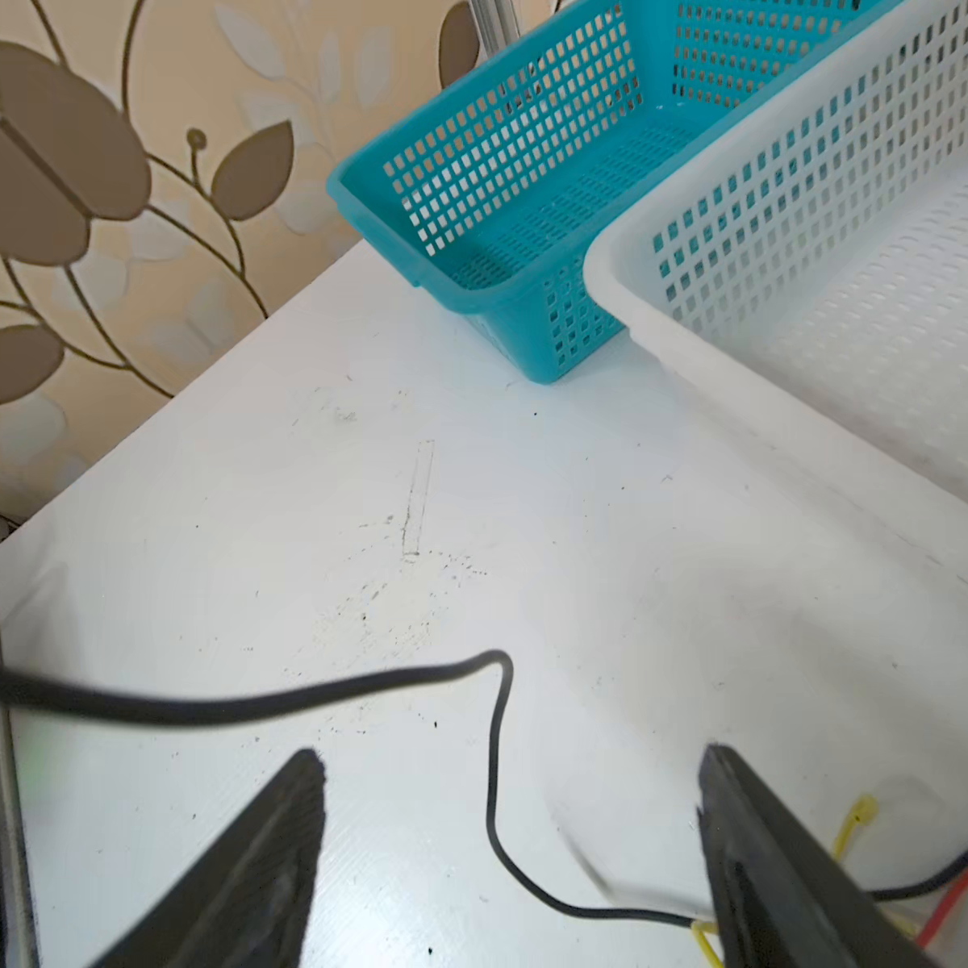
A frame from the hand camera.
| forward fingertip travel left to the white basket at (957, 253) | 27.4 cm |
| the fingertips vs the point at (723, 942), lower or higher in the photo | Higher |
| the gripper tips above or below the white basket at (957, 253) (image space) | Below |
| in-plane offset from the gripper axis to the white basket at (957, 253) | Right: 26.6 cm, up: 5.0 cm |
